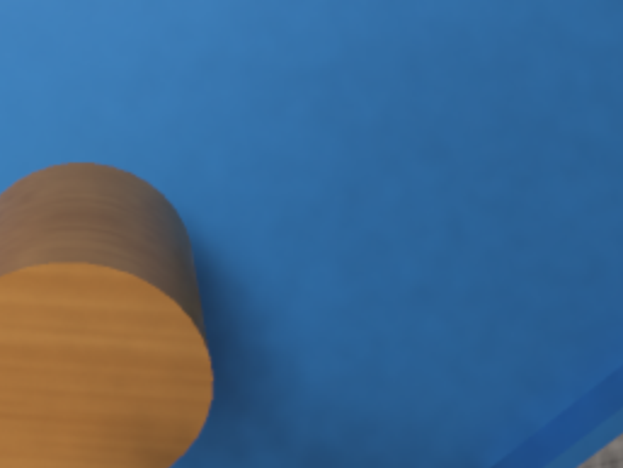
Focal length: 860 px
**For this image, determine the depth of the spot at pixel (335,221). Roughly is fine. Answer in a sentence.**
The spot at pixel (335,221) appears at a camera distance of 22 cm.

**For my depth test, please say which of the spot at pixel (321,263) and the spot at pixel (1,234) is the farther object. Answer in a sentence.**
Comparing how far the spot at pixel (321,263) and the spot at pixel (1,234) are from the camera, the farther is the spot at pixel (321,263).

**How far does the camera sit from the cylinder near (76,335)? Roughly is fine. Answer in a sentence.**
Seen from the camera, the cylinder near (76,335) lies at a depth of 16 cm.

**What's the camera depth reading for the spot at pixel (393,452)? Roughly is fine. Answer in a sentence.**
From where the picture was taken, the spot at pixel (393,452) is about 26 cm away.

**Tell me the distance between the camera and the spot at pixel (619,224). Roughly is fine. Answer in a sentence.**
As far as I can tell, the spot at pixel (619,224) is 24 cm from the camera.

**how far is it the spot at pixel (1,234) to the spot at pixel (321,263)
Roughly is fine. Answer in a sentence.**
The distance separating the spot at pixel (1,234) and the spot at pixel (321,263) is roughly 9 cm.

